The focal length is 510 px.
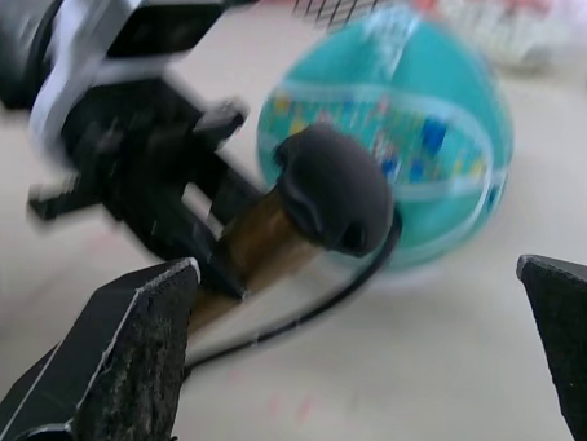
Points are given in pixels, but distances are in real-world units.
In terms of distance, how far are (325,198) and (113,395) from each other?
107 millimetres

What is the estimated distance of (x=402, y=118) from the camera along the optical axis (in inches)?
12.50

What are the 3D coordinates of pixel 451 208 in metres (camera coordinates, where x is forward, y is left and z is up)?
(0.293, -0.093, 0.007)

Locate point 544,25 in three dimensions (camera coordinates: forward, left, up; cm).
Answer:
(58.4, -29.4, 22.8)

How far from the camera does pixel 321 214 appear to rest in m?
0.162

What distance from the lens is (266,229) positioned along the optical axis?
7.01 inches

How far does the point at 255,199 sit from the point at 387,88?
16.7 centimetres

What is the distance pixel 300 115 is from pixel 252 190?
0.522 feet

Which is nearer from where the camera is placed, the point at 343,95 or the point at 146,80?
the point at 146,80

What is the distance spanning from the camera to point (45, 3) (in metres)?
0.213

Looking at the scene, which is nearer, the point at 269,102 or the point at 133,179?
the point at 133,179

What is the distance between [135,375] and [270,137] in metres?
0.304

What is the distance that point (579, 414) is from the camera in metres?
0.077

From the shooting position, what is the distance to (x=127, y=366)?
6.7 centimetres

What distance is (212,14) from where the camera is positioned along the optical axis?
193 mm

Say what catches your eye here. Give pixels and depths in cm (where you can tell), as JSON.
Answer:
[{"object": "ball", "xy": [413, 129], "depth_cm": 30.9}, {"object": "thin black hose", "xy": [323, 304]}]

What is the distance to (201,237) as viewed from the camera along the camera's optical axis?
18.7 centimetres

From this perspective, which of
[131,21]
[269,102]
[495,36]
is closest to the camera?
[131,21]
